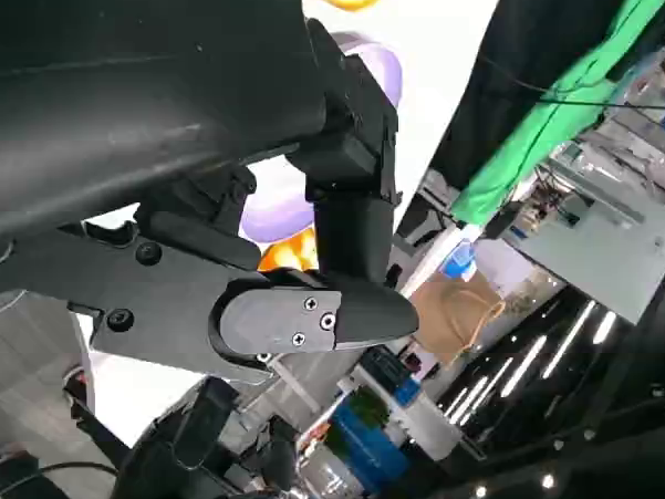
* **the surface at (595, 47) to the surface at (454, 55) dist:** 0.28 m.
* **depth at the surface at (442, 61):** 0.49 m.
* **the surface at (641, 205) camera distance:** 1.30 m.
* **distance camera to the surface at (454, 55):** 0.51 m.
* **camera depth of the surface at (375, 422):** 5.61 m.
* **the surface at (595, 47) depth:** 0.63 m.
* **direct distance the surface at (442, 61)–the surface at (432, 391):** 5.74 m.
